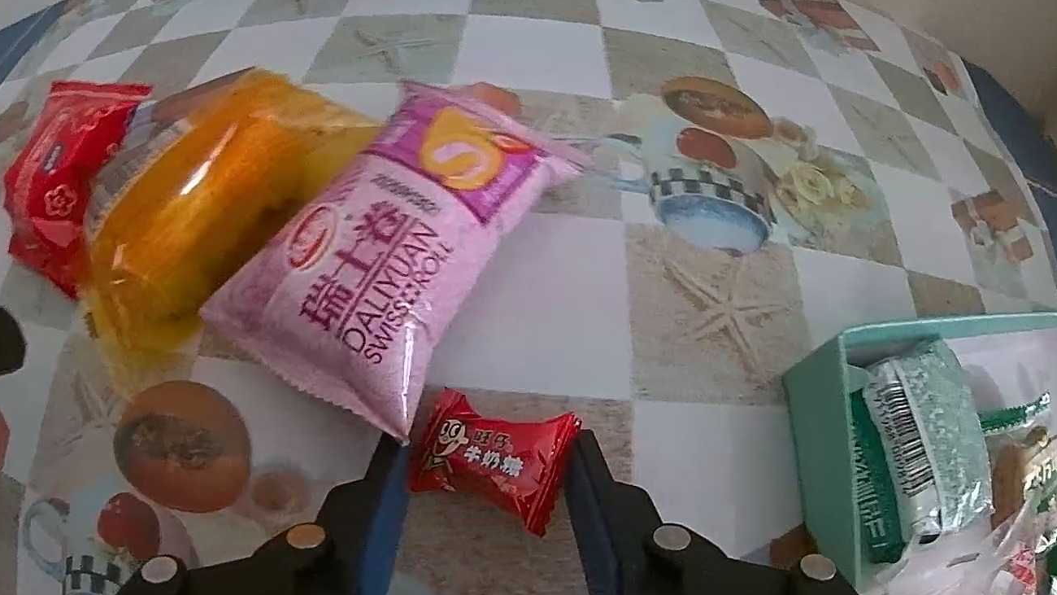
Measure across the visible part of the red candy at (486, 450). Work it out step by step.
True span ≈ 3.4 cm
Endpoints: (426, 430), (561, 476)
Span in pixels = √((561 - 426)² + (476 - 430)²) = 143 px
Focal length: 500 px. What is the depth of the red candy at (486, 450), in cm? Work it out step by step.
Depth = focal length · true span / span in pixels = 500 · 3.4 / 143 = 11.9 cm
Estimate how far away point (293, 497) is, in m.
0.12
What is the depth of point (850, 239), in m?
0.16
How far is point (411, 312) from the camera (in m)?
0.12
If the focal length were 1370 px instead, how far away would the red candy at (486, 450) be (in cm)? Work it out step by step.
Depth = focal length · true span / span in pixels = 1370 · 3.4 / 143 = 32.6 cm
